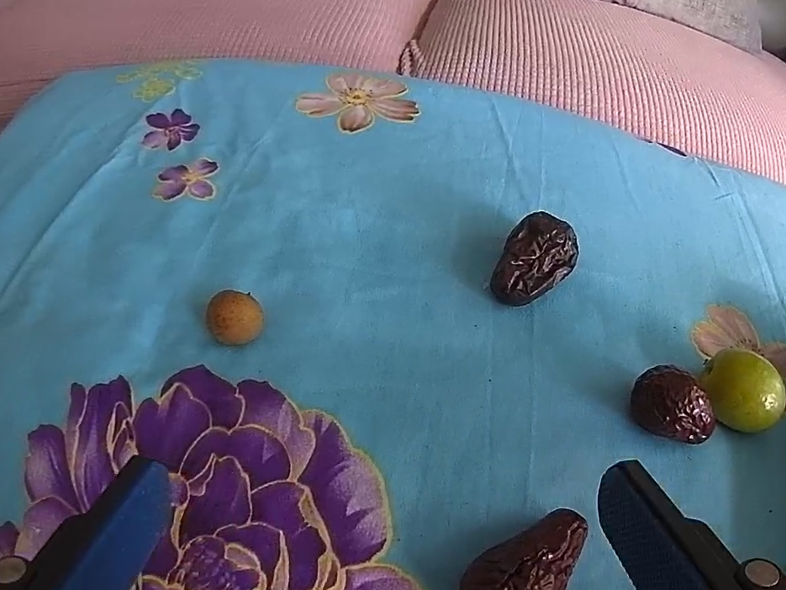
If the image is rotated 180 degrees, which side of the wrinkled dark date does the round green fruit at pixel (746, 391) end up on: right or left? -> left
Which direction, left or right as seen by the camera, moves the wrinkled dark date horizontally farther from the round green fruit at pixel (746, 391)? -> left
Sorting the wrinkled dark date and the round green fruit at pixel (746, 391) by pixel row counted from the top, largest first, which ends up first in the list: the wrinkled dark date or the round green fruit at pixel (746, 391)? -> the wrinkled dark date
